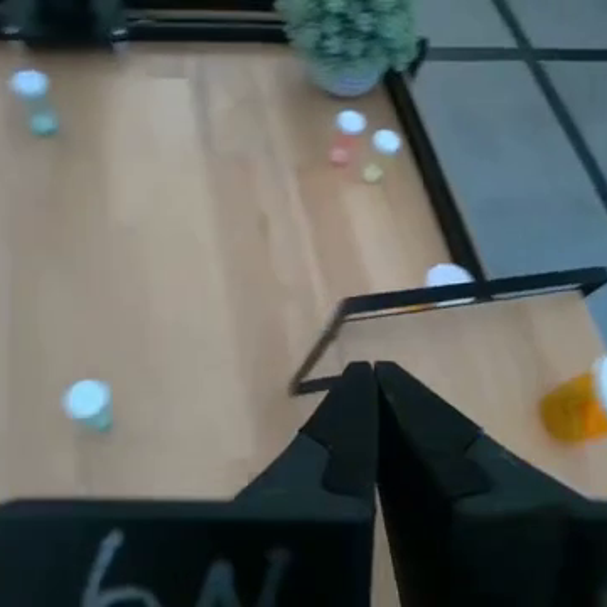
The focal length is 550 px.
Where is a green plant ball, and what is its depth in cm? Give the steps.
Position in the image: (349, 34)
Endpoints: (295, 48), (418, 48)
Span in pixels = 418 - 295 = 123 px
True span ≈ 13.3 cm
Depth = focal length × true span / span in pixels = 550 × 13.3 / 123 = 59.5 cm
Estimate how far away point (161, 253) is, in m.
0.515
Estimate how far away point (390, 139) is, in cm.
55.7
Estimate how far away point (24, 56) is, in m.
0.583
